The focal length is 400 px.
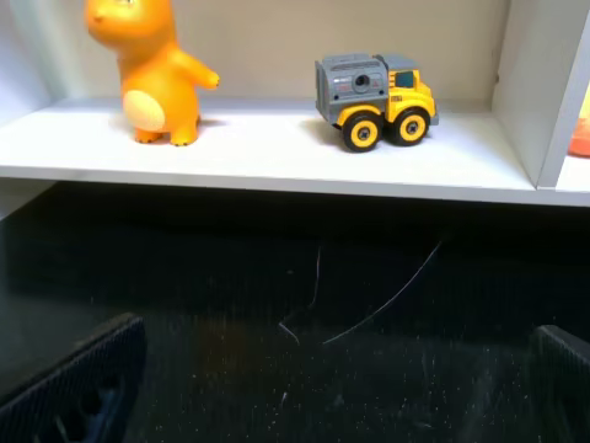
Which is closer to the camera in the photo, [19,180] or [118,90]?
[19,180]

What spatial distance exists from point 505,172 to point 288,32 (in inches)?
10.75

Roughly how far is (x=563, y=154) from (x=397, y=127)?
0.405ft

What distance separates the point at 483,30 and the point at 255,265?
0.32m

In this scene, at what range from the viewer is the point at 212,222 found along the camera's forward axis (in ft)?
1.41

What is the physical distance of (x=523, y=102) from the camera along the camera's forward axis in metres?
0.30

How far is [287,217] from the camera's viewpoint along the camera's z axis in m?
0.42

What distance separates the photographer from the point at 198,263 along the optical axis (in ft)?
1.22

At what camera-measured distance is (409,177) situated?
0.29 m

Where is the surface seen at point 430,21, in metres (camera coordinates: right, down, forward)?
(0.136, -0.200, 0.390)

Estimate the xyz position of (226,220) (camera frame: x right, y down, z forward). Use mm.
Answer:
(-72, -1, 429)

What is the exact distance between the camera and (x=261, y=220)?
0.42 metres

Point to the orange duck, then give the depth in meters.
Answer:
[159, 67], 0.336 meters

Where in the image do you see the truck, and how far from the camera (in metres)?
(374, 99), 0.313 metres

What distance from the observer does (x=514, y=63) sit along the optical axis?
0.34m

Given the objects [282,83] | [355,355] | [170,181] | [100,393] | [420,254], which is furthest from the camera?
[282,83]

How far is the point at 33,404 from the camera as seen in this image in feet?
0.21

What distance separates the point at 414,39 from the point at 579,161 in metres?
0.20

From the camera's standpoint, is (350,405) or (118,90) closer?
(350,405)
